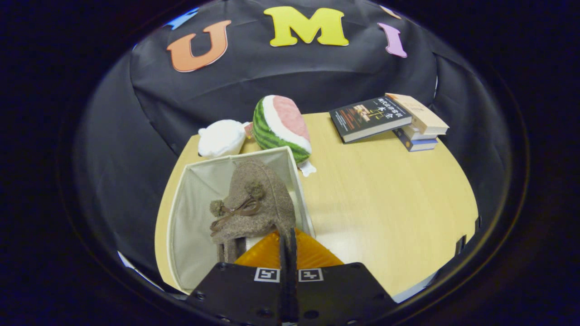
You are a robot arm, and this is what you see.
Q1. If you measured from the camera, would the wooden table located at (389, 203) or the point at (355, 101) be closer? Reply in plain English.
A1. Checking the wooden table located at (389, 203) against the point at (355, 101), the one with less depth is the wooden table located at (389, 203).

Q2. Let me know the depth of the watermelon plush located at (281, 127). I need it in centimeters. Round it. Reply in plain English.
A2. The depth of the watermelon plush located at (281, 127) is 34 cm.

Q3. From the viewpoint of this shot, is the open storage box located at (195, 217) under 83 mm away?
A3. No

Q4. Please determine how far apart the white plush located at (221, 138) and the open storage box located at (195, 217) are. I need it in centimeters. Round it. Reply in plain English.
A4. The distance separating the white plush located at (221, 138) and the open storage box located at (195, 217) is roughly 27 cm.

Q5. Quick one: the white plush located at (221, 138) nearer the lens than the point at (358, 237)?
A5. No

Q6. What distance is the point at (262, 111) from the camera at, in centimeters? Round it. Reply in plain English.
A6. The point at (262, 111) lies at roughly 36 cm from the camera.

